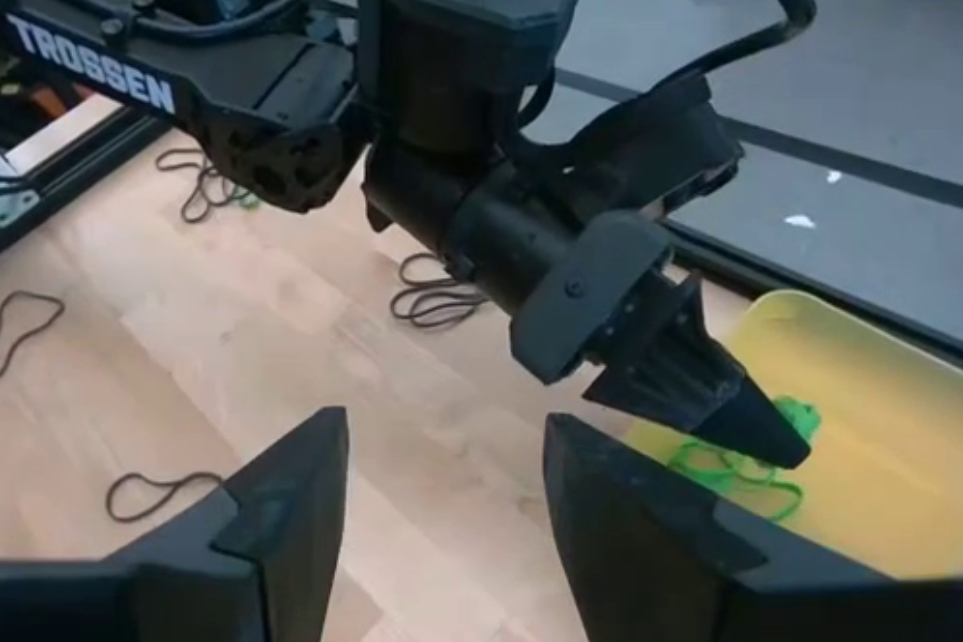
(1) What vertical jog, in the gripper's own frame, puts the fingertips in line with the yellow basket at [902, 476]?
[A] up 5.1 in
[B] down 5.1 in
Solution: B
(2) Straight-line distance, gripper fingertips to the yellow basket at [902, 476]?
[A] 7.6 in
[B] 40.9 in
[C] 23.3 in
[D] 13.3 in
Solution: D
